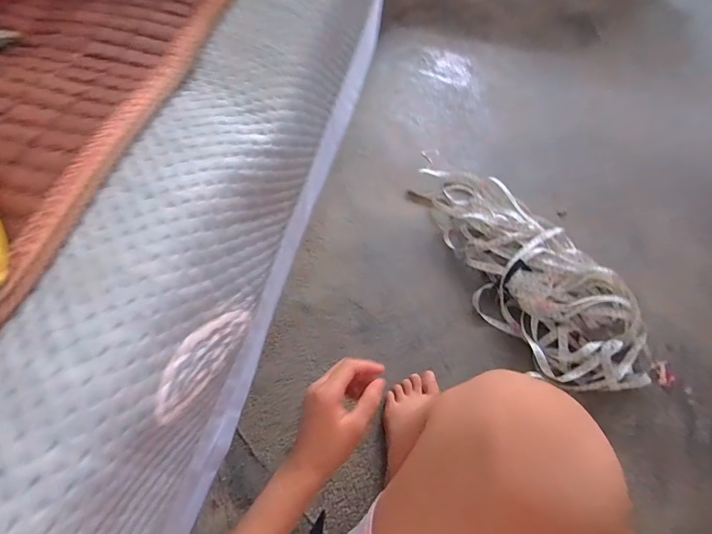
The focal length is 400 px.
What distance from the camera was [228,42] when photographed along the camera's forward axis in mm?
339

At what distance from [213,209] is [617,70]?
4.028 ft

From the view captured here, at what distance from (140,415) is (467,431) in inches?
6.66

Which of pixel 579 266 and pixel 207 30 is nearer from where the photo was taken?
pixel 207 30

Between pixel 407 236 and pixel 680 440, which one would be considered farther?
pixel 407 236

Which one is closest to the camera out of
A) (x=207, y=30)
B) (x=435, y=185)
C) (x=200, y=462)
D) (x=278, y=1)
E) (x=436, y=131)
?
(x=200, y=462)

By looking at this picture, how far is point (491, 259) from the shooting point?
0.673m

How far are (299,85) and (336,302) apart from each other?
1.224 ft

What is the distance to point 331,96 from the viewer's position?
0.475m

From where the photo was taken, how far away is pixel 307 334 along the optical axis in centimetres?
62.3

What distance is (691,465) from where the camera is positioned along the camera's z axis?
0.522 m

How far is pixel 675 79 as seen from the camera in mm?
905

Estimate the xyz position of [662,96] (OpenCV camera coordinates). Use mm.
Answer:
(728, -406, 938)

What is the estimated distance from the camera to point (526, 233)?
2.151ft

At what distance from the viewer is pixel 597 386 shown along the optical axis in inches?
22.70

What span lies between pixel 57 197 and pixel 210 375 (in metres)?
0.143

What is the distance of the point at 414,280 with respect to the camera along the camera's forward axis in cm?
67.7

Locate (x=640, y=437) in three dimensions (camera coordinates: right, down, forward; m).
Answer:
(0.400, 0.239, 0.555)

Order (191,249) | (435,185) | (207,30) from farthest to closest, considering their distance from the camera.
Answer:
(435,185)
(207,30)
(191,249)

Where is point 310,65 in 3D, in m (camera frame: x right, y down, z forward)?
(-0.044, -0.196, 0.385)

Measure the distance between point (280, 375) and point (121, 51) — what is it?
1.424 feet

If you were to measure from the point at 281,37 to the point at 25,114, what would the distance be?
21.0cm

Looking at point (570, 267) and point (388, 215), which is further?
point (388, 215)
